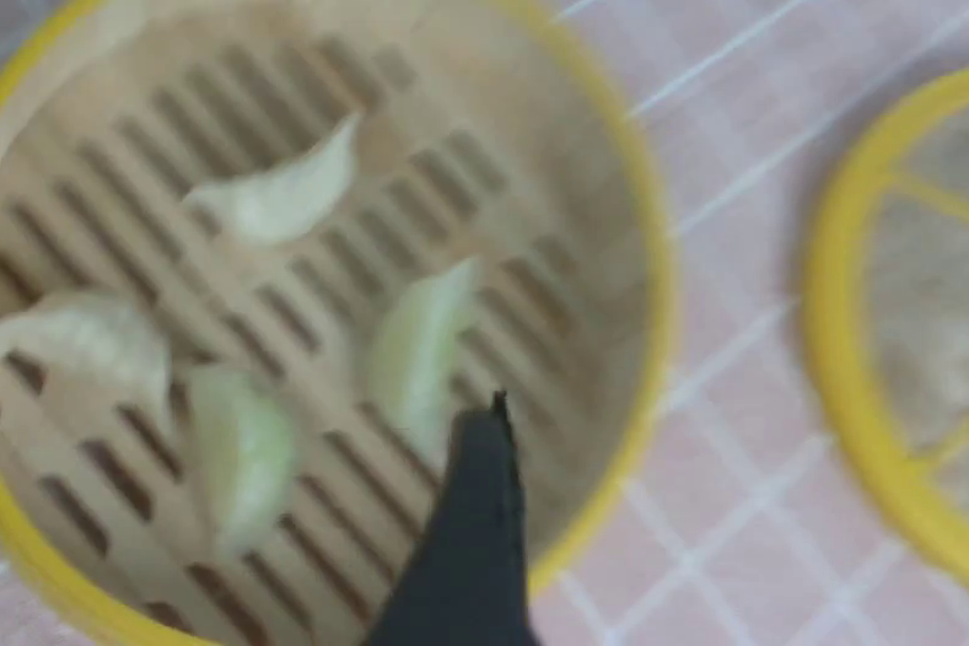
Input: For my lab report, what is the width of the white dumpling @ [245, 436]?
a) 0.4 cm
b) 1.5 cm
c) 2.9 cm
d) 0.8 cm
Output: c
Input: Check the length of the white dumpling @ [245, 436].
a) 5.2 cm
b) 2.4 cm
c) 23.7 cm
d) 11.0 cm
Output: a
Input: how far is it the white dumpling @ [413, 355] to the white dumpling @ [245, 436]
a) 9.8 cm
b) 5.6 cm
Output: b
